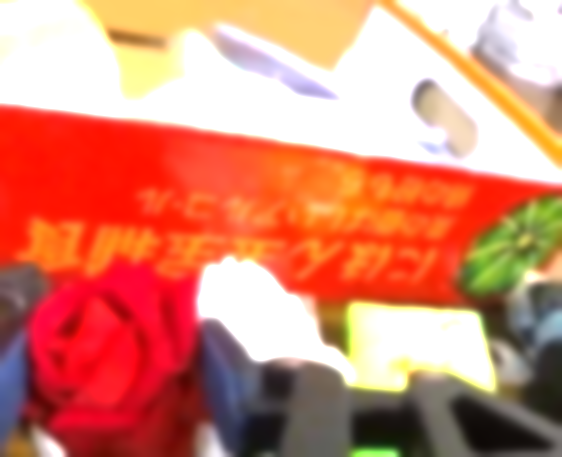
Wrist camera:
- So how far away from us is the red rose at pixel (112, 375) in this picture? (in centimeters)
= 13
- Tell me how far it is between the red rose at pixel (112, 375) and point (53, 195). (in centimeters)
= 7
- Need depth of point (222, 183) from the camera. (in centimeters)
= 19
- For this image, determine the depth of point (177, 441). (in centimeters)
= 13
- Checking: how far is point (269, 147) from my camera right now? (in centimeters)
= 19
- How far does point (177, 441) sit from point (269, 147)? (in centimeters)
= 9
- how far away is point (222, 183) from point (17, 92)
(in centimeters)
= 8
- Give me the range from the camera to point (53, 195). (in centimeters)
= 17
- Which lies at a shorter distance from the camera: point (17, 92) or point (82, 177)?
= point (82, 177)
